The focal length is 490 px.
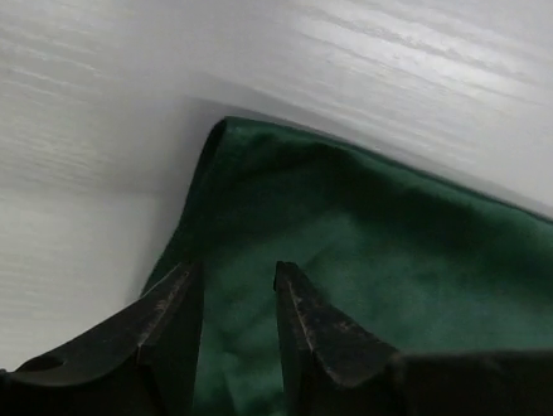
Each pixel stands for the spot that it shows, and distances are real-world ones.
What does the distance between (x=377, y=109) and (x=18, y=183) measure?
4.89 inches

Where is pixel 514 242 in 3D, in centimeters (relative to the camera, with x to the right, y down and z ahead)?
(9.8, 1.4, 20.5)

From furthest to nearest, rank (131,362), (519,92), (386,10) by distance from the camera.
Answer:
1. (519,92)
2. (386,10)
3. (131,362)

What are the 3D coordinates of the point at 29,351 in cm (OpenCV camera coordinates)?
(-9.6, 5.6, 18.6)

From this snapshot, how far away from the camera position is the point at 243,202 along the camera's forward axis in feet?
0.572

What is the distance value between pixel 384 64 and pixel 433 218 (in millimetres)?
63

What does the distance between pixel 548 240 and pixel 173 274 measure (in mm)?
161

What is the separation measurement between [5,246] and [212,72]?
9.3 cm

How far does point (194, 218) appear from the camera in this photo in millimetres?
173

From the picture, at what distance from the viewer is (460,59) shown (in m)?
0.173

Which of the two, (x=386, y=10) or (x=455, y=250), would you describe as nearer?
(x=386, y=10)

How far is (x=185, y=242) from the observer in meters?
0.177

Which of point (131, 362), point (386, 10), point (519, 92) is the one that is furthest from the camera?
point (519, 92)

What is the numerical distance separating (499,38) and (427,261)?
8.7 cm

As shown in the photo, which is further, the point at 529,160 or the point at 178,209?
the point at 529,160

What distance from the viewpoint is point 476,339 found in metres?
0.220

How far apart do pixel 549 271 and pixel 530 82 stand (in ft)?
0.276

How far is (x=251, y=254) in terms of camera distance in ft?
0.606

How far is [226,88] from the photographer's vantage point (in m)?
0.161

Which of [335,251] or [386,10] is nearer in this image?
[386,10]

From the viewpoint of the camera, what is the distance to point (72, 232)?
0.558 ft

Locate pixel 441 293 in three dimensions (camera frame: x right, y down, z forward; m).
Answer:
(0.069, 0.036, 0.208)

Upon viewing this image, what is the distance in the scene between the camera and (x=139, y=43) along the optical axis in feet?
0.491
